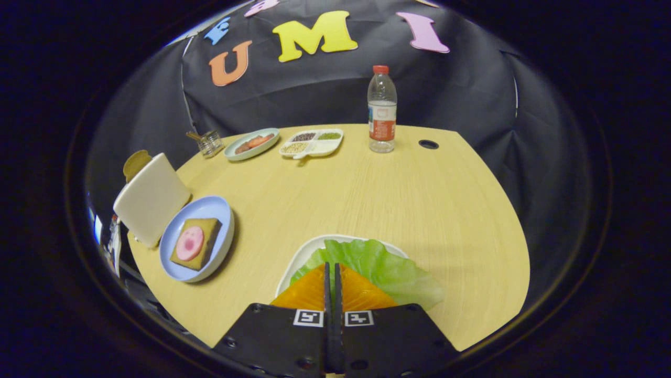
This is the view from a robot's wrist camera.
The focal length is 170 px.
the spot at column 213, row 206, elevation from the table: 1.6 cm.
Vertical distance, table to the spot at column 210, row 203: 2.0 cm.
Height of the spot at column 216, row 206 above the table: 1.6 cm.
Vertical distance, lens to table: 20.0 cm.
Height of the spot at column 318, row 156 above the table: 0.0 cm.
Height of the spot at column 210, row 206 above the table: 1.6 cm.
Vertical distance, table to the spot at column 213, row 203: 2.0 cm.
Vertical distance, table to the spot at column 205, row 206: 1.7 cm.
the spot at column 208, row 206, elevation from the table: 1.6 cm.
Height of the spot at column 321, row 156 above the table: 0.0 cm.
